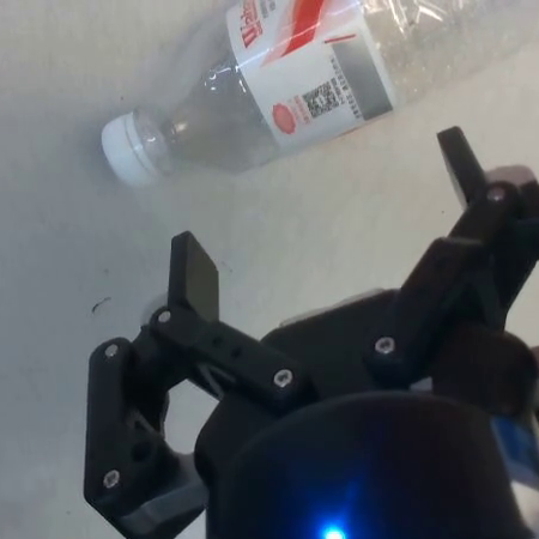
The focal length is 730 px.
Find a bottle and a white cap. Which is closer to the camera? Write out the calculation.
Bottle: at (278, 77), depth ~ 27.9 cm
White cap: at (134, 167), depth ~ 31.9 cm
Depths: 27.9 < 31.9
Closer: bottle
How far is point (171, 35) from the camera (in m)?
0.327
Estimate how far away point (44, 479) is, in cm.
53.5
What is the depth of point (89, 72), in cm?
33.8
